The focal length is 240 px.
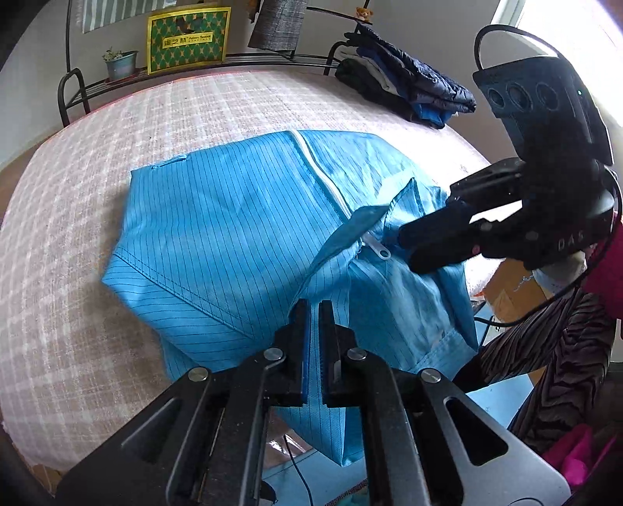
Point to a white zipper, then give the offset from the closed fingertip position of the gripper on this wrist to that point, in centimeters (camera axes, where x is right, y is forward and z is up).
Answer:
(323, 179), offset (1.1, 9.2, 9.8)

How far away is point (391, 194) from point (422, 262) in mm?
133

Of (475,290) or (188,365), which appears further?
(475,290)

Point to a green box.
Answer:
(187, 39)

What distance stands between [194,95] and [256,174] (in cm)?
31.7

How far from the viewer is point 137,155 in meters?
0.243

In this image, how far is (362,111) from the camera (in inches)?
17.17

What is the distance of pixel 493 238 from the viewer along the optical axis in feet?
0.315

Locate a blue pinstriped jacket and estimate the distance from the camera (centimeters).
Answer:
(234, 234), 17.1 centimeters

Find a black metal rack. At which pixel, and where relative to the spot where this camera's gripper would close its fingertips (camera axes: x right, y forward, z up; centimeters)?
[259,63], offset (-23.4, 69.6, 85.2)

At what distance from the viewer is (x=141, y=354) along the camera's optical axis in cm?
13.7

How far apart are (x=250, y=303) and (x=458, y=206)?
13.9cm

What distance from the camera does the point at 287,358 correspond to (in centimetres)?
7.7

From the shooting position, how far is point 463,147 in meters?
0.539

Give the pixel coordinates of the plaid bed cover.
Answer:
(97, 195)

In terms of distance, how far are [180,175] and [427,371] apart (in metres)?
0.232

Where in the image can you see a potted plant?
[121, 62]

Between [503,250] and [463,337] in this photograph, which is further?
[463,337]

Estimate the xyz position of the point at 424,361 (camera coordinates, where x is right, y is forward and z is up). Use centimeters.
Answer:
(7.8, 14.0, -8.1)

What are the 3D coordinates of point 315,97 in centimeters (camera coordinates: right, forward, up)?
(0.6, 42.3, 30.3)

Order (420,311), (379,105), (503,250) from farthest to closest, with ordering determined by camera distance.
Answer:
(379,105)
(420,311)
(503,250)

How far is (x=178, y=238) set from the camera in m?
0.159

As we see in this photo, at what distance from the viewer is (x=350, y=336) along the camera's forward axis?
0.295ft
